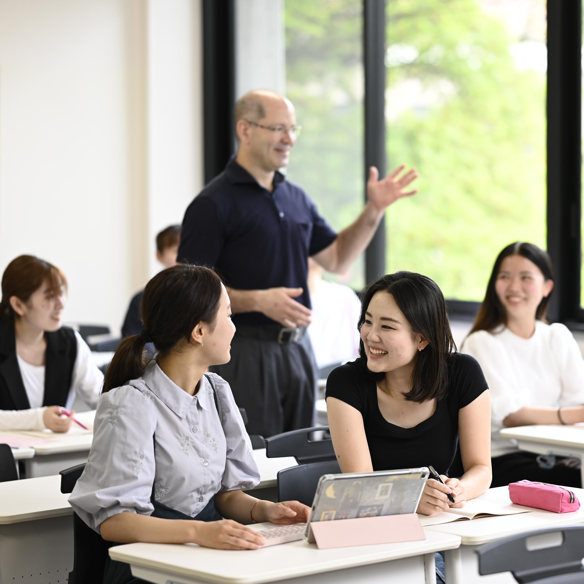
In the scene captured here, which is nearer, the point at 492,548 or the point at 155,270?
the point at 492,548

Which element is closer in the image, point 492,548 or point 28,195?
point 492,548

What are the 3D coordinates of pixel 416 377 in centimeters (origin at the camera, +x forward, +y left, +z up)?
(451, -34, -23)

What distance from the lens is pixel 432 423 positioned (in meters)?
4.49

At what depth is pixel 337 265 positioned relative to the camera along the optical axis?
7.34 metres

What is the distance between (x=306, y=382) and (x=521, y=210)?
10.1ft

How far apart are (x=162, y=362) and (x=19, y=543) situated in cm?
56

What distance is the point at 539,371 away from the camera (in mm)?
6711

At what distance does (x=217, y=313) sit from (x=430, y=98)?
6.62 m

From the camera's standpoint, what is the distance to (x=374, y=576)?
3318mm

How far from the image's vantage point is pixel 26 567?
13.5ft

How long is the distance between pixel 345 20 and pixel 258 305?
4.97 metres

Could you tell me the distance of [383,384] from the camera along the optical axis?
4.59m

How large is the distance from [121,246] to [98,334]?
4.67 feet

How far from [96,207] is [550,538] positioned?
8318 mm

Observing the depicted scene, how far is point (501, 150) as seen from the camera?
9625 mm

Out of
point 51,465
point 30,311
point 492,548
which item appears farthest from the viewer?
point 30,311

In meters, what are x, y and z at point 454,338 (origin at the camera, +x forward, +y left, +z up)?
(9.23, -0.90, -0.26)

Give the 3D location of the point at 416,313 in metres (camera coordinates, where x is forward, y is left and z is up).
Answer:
(4.46, -0.33, -0.06)

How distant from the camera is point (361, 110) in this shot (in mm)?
10594

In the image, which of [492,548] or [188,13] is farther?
[188,13]

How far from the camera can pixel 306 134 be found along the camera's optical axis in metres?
11.5

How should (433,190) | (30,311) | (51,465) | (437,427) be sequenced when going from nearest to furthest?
(437,427) → (51,465) → (30,311) → (433,190)
